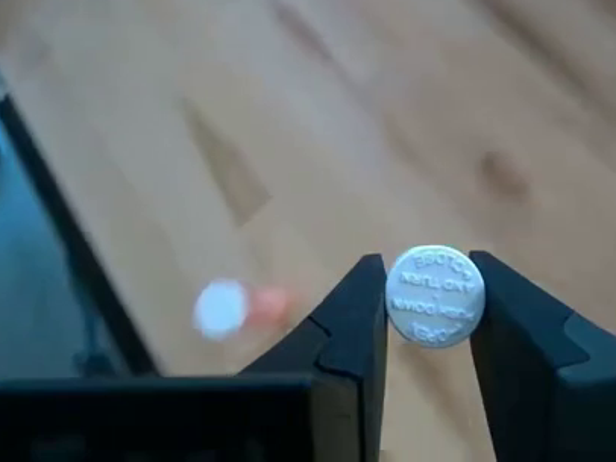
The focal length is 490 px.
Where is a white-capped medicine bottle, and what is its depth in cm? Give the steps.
Position in the image: (434, 294)
Edges: (436, 246), (436, 347)
Span in the image = 347 - 246 = 101 px
Actual span ~ 1.9 cm
Depth = focal length * actual span / span in the image = 490 * 1.9 / 101 = 9.2 cm
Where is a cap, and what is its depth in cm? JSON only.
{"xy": [399, 300], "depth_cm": 9.1}
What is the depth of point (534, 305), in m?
0.079
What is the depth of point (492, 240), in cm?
28.4
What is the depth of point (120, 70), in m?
0.386
